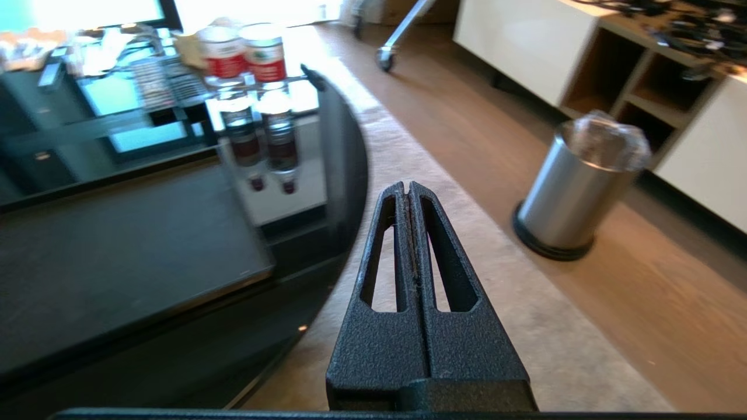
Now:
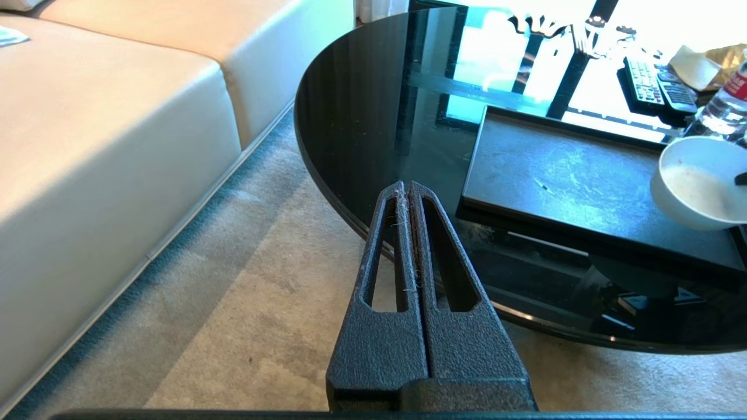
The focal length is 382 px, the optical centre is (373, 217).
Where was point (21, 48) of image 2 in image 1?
out of view
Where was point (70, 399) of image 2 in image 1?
out of view
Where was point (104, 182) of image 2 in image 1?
out of view
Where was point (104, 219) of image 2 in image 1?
out of view
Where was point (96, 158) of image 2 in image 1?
out of view
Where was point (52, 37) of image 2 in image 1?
out of view
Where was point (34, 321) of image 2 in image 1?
out of view
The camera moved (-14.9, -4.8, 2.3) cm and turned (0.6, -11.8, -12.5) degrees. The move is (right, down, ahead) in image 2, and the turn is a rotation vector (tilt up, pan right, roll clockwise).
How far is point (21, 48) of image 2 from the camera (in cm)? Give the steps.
Match in image 1: out of view, so can't triangulate
Depth by eye ≈ 80.3 cm
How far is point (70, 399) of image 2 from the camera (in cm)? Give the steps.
Match in image 1: out of view, so can't triangulate
Depth by eye ≈ 73.1 cm
